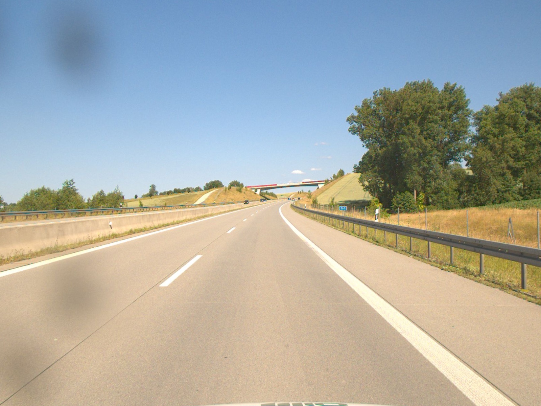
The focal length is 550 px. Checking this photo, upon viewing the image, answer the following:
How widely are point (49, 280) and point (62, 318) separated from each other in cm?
385

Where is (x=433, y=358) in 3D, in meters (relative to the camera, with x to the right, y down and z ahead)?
(1.67, 1.51, 5.58)

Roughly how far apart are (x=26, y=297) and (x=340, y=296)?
5.10m

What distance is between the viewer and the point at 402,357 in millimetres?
5600

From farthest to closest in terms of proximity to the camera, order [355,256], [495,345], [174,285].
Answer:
[355,256] → [174,285] → [495,345]

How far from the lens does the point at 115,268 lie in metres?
12.5

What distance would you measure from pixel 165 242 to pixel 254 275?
9.64m

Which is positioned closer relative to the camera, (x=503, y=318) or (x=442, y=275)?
(x=503, y=318)

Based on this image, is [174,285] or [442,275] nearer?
[174,285]

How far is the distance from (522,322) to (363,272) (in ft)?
17.6

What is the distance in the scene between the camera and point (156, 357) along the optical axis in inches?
215

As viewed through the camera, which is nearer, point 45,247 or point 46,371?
point 46,371

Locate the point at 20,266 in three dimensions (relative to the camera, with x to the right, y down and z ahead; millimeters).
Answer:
(-5901, 1432, 12950)

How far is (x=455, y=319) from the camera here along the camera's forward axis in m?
7.43

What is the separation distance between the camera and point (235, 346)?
19.4ft

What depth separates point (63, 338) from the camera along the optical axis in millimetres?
6229

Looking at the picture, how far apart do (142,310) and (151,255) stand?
8393 mm

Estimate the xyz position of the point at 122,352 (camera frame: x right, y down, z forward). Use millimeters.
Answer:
(-1539, 1476, 5691)

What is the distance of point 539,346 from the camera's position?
5.96 m

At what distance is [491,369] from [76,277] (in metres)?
8.42

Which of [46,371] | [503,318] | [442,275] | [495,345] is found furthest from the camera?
[442,275]

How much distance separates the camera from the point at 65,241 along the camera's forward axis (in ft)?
58.9

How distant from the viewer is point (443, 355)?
5.60 m
